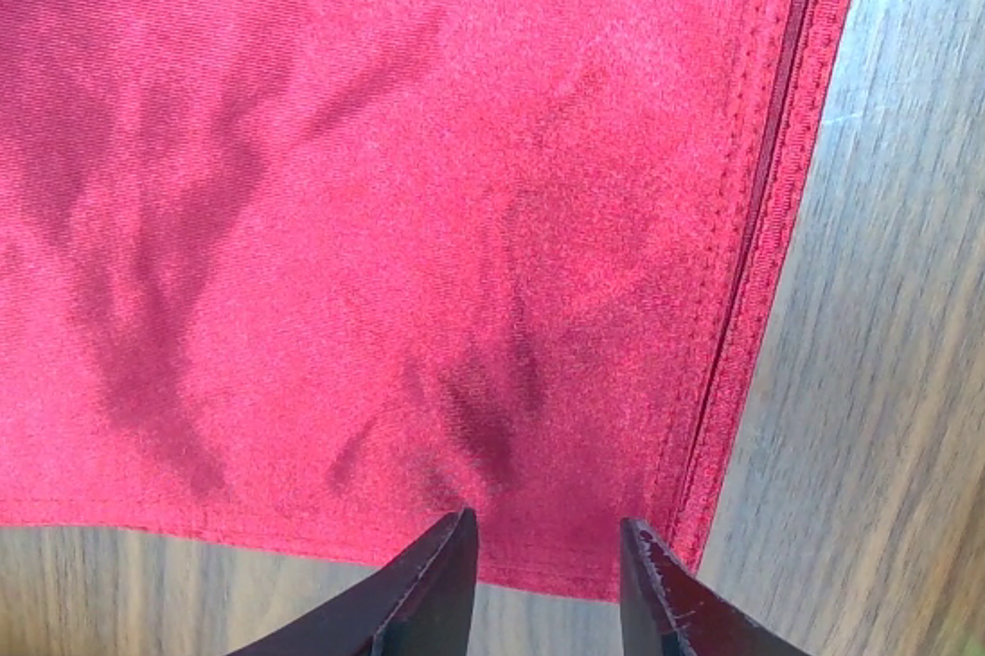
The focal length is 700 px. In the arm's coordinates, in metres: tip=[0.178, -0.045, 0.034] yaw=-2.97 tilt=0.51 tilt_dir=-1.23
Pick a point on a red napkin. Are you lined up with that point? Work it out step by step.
Red napkin: at (367, 257)
Where the gripper would land: (559, 483)
Error right in the image ≈ -0.043 m
Error up in the image ≈ 0.053 m
Image right, in the arm's axes = (cos(yaw), sin(yaw)) = (cos(-2.97), sin(-2.97)) = (-0.985, -0.171)
Image up, in the arm's axes = (-sin(yaw), cos(yaw)) = (0.171, -0.985)
Move = error right × image right + error up × image up = -0.043 × (-0.985, -0.171) + 0.053 × (0.171, -0.985) = (0.051, -0.045) m
Goal = tip + move = (0.178, -0.045) + (0.051, -0.045) = (0.229, -0.090) m
Distance to move = √(0.051² + (-0.045)²) = 0.068 m
Lined up (within 0.02 m)? 0.068 ≥ 0.02, so no
